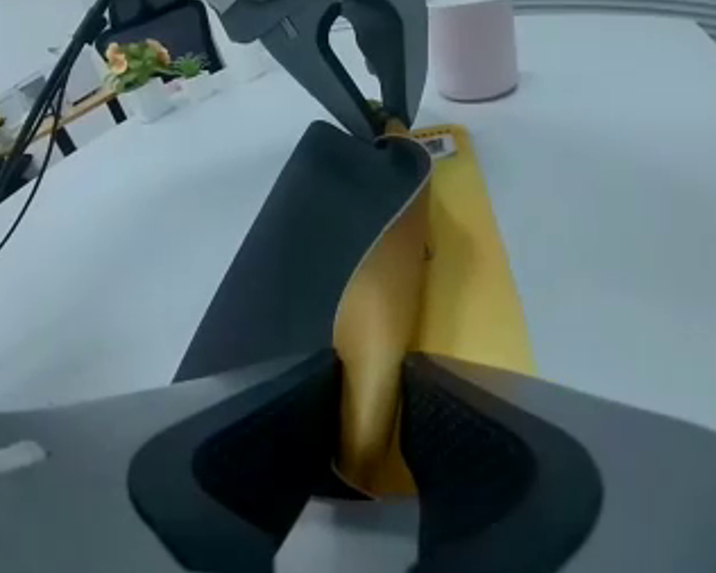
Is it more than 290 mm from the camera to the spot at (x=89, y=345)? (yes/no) No.
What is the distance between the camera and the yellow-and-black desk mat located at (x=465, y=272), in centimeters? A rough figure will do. ~16 cm.
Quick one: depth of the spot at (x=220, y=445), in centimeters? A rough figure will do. ~7 cm.
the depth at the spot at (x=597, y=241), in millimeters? ~148 mm.
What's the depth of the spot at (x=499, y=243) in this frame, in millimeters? ~165 mm.
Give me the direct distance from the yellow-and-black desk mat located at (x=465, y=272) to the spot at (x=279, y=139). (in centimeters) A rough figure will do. ~25 cm.
